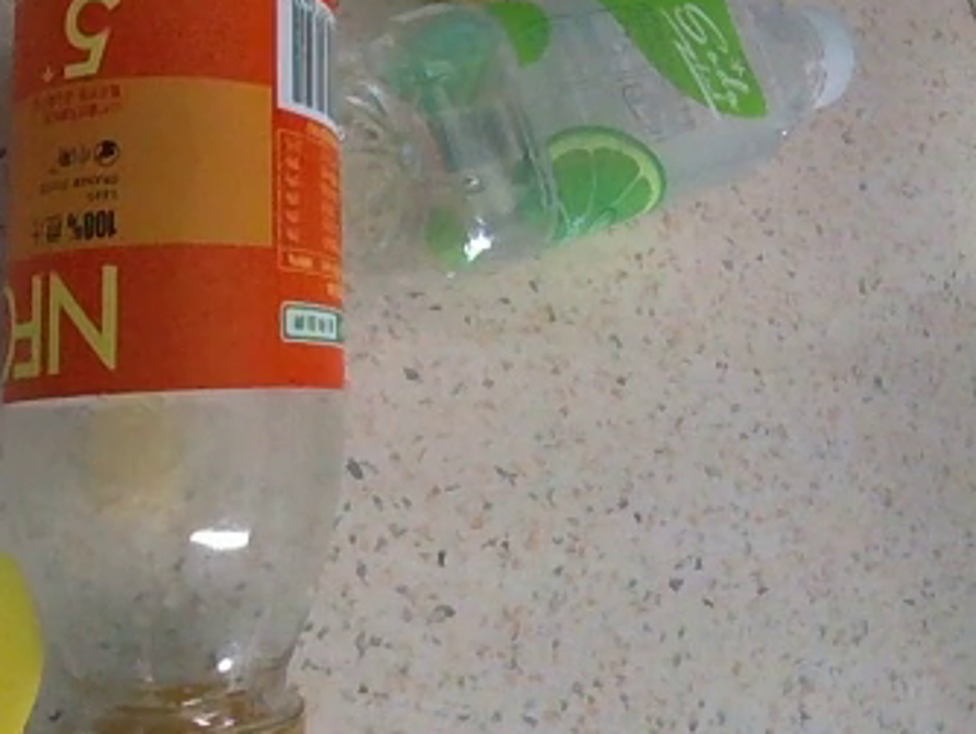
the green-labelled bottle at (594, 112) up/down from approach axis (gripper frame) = 22 mm down
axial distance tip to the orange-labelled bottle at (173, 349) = 81 mm
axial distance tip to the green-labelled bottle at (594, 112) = 159 mm
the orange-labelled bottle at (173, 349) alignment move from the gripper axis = 66 mm left / 30 mm down
